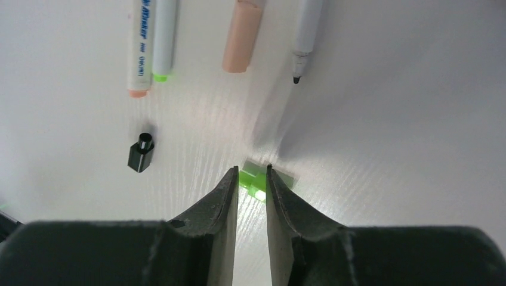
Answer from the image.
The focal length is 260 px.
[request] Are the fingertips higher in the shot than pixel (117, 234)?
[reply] Yes.
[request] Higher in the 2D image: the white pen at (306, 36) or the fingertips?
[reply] The white pen at (306, 36).
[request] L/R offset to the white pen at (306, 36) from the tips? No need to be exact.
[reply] Right: 24 mm.
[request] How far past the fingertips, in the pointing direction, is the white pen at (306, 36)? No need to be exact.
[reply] 25 mm.
